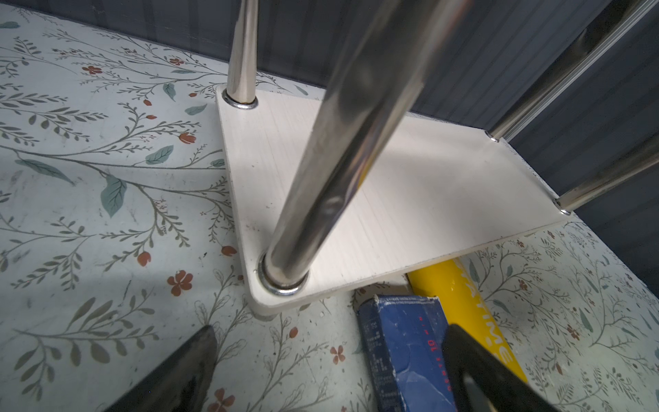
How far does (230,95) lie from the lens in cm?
20.5

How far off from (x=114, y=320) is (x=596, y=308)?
590 mm

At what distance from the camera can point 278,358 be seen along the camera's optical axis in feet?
0.543

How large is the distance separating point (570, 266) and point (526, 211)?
206mm

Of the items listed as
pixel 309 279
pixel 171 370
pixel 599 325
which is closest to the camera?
pixel 171 370

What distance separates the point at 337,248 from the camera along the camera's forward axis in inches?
6.30

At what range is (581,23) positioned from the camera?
0.539 meters

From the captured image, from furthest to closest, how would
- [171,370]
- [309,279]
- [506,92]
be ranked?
[506,92] > [309,279] > [171,370]

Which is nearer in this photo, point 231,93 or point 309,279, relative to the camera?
point 309,279

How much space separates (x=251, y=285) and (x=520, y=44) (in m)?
0.749

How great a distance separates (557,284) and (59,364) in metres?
0.549

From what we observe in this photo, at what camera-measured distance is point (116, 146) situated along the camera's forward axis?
0.212m

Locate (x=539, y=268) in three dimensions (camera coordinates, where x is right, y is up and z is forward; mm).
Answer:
(327, -92, 361)

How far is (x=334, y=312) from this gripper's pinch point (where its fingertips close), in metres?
0.112

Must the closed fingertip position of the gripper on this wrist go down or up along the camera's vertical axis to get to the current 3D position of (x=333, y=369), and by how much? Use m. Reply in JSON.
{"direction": "down", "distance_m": 0.065}

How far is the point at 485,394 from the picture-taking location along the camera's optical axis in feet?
0.232

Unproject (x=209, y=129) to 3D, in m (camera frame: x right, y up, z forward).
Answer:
(-0.140, 0.083, 0.269)

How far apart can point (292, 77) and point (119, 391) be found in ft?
1.546

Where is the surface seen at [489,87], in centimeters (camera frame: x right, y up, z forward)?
(42.1, 29.3, 61.1)

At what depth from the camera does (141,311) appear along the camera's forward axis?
5.97 inches

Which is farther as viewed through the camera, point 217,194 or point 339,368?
point 217,194

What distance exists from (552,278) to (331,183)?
18.23 inches

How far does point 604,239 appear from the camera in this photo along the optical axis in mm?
553

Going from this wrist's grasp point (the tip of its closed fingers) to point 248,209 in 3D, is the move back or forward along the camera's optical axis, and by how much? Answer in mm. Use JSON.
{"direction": "forward", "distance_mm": 56}

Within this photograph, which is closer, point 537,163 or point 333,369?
point 333,369

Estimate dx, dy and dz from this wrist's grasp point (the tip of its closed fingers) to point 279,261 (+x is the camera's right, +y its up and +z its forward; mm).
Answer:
(-23, 26, 17)

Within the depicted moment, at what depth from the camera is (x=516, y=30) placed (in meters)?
0.508
